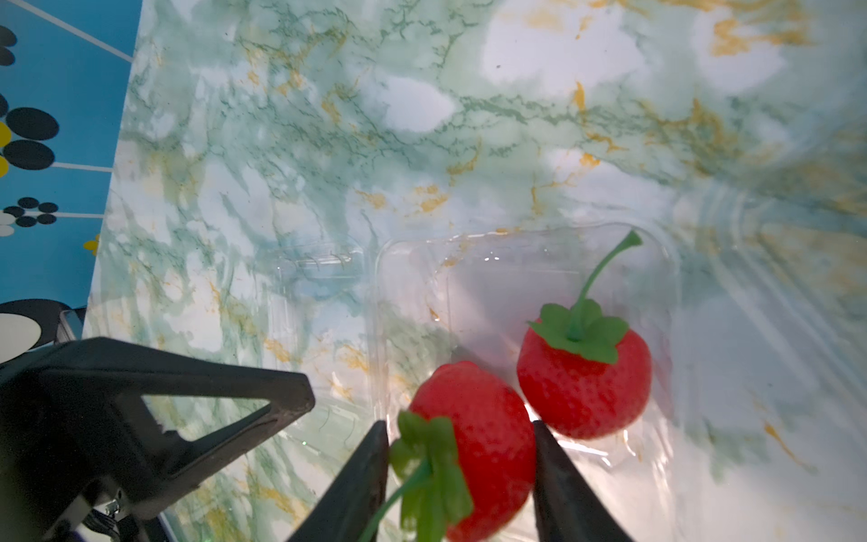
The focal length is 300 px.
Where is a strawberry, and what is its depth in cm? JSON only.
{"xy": [462, 456], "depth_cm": 8.0}
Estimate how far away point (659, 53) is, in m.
0.102
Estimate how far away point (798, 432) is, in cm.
9.2
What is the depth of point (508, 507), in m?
0.081
